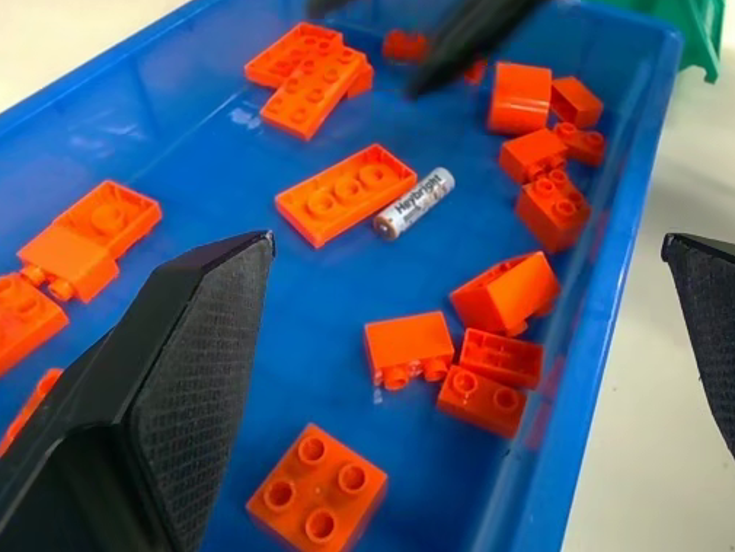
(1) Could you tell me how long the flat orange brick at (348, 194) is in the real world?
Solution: 6 cm
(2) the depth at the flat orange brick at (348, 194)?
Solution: 26 cm
